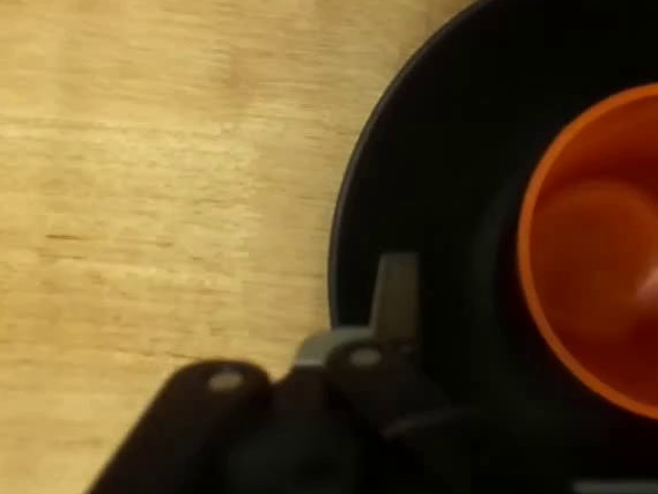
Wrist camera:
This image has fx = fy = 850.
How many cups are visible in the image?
One cup
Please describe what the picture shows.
An orange cup stands on a round black plate on a pale surface, with part of a dark gripper visible at the bottom of the view.
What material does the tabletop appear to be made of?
Light-coloured wood
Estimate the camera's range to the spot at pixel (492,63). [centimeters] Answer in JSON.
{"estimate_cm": 21.7}
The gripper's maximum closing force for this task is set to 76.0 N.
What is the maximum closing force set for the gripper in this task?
The maximum closing force is set to 76.0 N.
